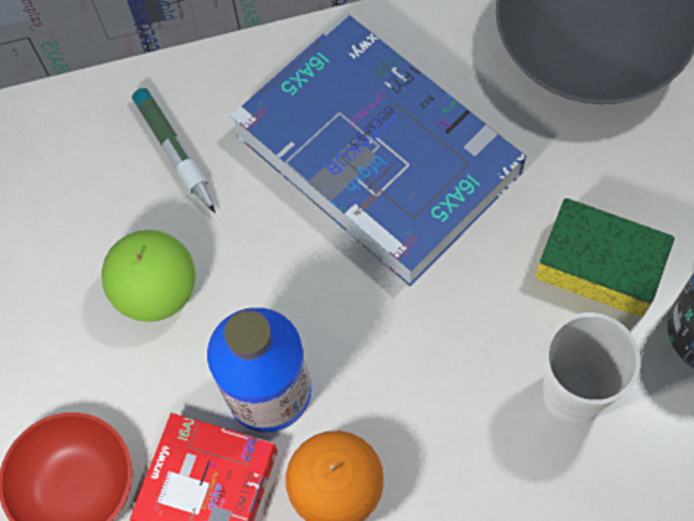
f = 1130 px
Prompt: Along the viewing direction, how far away is the bottle @ (x=260, y=369)?
1) 438 mm 2) 755 mm
Response: 2

Prompt: depth from camera for point (x=295, y=487)
1) 784 mm 2) 430 mm
Response: 1

Prompt: Any idea how far the bottle @ (x=260, y=369) is from the cup @ (x=587, y=366)?
1) 259 mm 2) 80 mm 3) 144 mm 4) 44 mm
Response: 1

Prompt: Distance of the bowl @ (x=65, y=479) from the lens?
1) 396 mm 2) 186 mm 3) 843 mm 4) 87 mm
Response: 3

Prompt: How much distance lies between point (x=490, y=404) and point (x=300, y=18), point to point?
1) 797 mm 2) 381 mm 3) 182 mm
Response: 2

Prompt: Tell me how far into the scene point (x=300, y=18) sits, measured from the camera.
1) 1839 mm 2) 995 mm
Response: 2

Prompt: Distance of the bowl @ (x=65, y=479) relative to the marker @ (x=172, y=146)?
1) 70 mm 2) 139 mm 3) 278 mm
Response: 3

